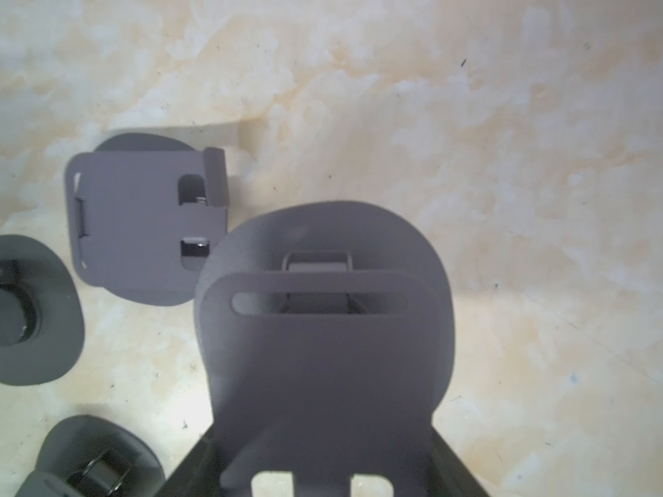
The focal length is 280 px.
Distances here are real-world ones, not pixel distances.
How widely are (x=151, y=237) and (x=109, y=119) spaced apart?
0.219 ft

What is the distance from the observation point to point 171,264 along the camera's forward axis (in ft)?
0.416

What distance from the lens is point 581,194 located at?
0.133 meters

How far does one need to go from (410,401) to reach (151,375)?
0.507 feet

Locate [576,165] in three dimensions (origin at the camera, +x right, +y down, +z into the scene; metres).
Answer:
(0.111, -0.035, 0.132)

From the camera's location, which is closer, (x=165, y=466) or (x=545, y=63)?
(x=545, y=63)

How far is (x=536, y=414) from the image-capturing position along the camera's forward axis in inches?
5.62

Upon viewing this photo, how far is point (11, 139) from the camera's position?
0.481 feet

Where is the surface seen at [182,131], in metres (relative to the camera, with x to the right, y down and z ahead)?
(-0.075, -0.054, 0.141)

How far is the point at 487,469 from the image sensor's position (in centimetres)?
14.7

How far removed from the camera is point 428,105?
13.4 cm

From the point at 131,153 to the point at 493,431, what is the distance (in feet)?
0.721

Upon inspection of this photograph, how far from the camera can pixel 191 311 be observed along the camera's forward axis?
0.149m

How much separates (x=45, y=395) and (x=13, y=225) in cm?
9.5

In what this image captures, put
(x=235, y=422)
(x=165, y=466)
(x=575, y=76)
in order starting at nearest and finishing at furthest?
(x=235, y=422)
(x=575, y=76)
(x=165, y=466)

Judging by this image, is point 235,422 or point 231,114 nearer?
point 235,422

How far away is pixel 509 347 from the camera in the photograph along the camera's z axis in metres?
0.141
